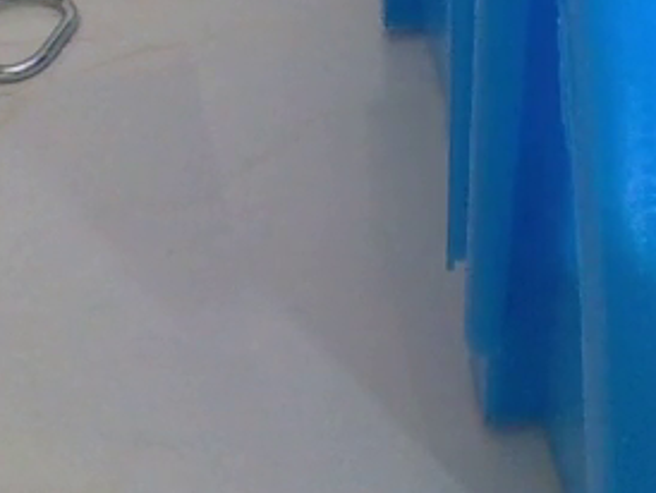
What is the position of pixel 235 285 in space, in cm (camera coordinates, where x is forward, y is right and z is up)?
(21.3, -2.1, -0.9)

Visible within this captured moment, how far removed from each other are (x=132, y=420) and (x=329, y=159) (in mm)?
88

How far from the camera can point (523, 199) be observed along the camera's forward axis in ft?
0.45

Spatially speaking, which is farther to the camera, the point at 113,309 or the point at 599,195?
the point at 113,309

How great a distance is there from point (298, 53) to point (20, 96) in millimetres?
82

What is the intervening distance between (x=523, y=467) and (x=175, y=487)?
6.6cm

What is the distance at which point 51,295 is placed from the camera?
8.46 inches

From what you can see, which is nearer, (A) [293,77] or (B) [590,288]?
(B) [590,288]

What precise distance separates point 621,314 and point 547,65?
38 millimetres

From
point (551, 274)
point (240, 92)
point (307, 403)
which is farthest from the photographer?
point (240, 92)

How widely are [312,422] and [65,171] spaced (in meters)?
0.10

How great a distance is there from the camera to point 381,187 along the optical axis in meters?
0.23

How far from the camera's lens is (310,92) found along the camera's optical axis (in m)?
0.26

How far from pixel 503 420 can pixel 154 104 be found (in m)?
0.14

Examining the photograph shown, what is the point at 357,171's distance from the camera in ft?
0.78

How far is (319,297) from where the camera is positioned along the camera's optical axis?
0.21 m

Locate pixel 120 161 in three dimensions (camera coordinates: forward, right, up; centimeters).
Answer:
(24.8, -5.5, 2.2)

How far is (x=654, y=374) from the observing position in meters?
0.09

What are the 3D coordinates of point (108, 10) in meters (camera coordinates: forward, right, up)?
(0.302, -0.070, 0.075)

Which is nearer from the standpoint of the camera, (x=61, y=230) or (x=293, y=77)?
(x=61, y=230)

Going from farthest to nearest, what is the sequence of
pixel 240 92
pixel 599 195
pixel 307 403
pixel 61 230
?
pixel 240 92 > pixel 61 230 > pixel 307 403 > pixel 599 195

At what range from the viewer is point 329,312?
205mm

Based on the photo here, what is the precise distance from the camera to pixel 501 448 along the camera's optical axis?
7.00 inches
